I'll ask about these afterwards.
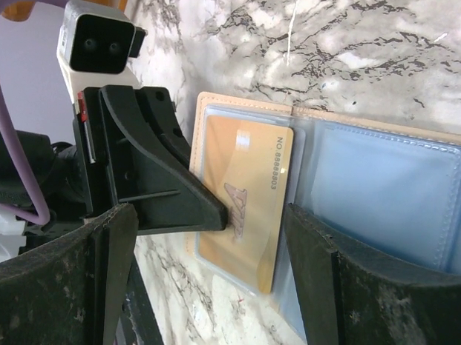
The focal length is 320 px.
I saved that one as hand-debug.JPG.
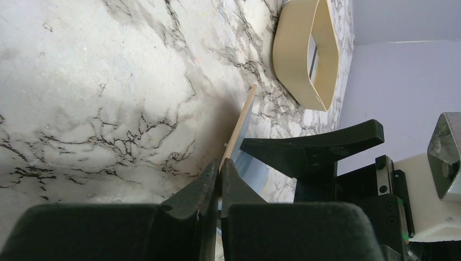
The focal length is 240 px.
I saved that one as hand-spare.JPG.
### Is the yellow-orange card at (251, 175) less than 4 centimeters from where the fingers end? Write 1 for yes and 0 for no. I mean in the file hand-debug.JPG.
1

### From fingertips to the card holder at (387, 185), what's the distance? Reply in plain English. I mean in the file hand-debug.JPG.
From the end effector fingertips to the card holder at (387, 185) it is 7.5 centimeters.

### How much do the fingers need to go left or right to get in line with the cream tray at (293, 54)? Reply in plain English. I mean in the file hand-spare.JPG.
The sideways correction needed to align the end effector with the cream tray at (293, 54) is 7.3 centimeters right.

